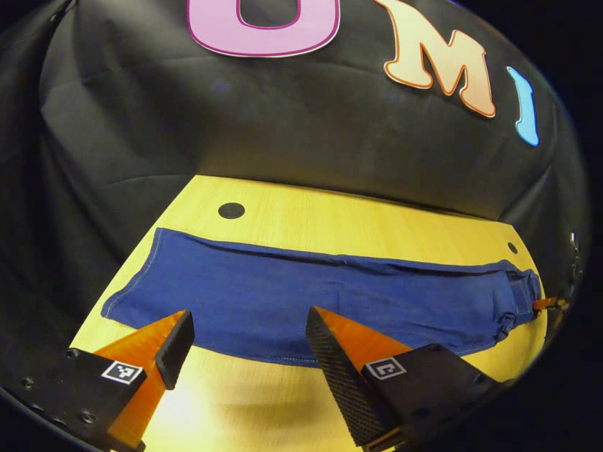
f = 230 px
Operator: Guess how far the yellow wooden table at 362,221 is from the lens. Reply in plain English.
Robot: It's roughly 452 mm from the lens.
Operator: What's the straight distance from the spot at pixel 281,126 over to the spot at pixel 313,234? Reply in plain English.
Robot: They're about 234 mm apart.
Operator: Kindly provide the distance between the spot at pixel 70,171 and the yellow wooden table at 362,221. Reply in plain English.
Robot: That's roughly 779 mm.
